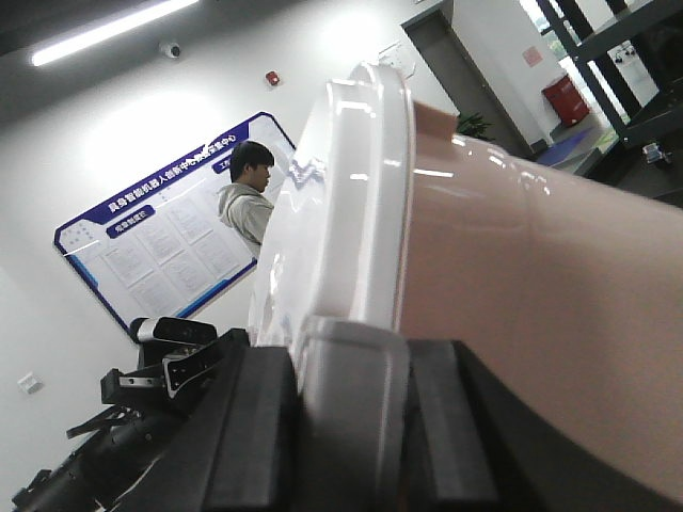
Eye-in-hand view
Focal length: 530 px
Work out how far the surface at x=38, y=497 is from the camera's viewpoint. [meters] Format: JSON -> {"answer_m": 0.413}
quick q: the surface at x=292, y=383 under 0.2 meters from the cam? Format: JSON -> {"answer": true}
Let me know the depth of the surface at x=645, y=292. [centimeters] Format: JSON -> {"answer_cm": 15.4}
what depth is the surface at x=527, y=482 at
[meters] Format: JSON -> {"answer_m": 0.069}
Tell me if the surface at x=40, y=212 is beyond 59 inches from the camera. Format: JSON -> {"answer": true}
